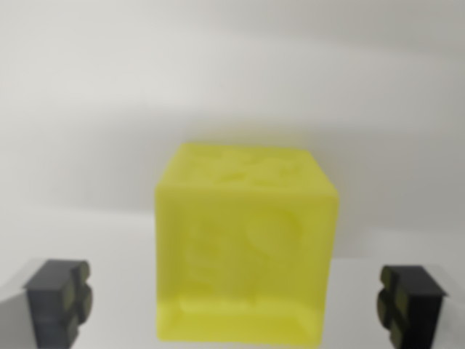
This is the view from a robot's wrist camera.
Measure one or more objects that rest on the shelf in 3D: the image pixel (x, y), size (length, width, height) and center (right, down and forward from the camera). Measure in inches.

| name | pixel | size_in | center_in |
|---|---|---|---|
| yellow cube | [245, 235] | [2.1, 2.1, 2.0] | [0.2, 0.8, 5.3] |

